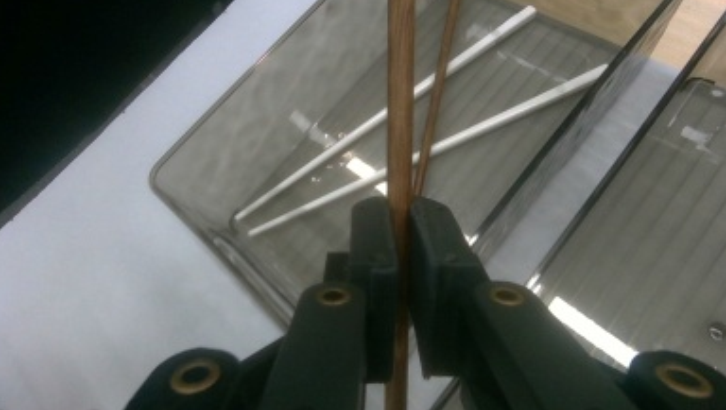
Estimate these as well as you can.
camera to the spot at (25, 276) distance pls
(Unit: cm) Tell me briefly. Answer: In camera coordinates, the spot at (25, 276) has a depth of 30.7 cm.
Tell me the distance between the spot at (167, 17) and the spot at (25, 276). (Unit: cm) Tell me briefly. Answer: As the crow flies, the spot at (167, 17) to the spot at (25, 276) is 110.2 cm.
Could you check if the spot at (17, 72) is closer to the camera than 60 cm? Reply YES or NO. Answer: NO
